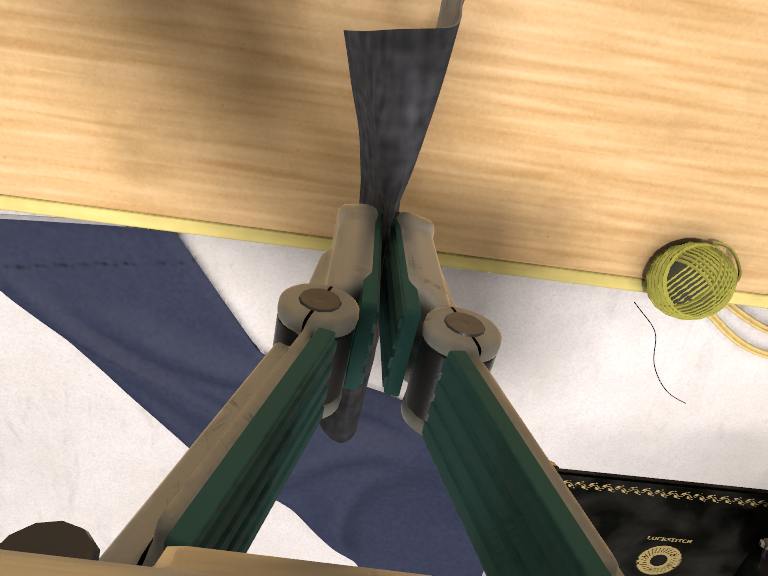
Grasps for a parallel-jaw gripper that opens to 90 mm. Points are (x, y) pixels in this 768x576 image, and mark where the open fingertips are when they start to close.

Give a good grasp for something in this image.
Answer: [[634, 311], [742, 226]]

